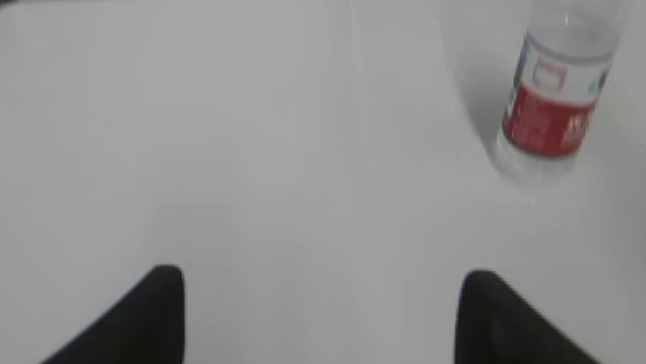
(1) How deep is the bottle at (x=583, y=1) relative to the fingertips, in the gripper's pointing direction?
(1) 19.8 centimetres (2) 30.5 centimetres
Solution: (2) 30.5 centimetres
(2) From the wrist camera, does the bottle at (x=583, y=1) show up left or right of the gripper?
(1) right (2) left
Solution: (1) right
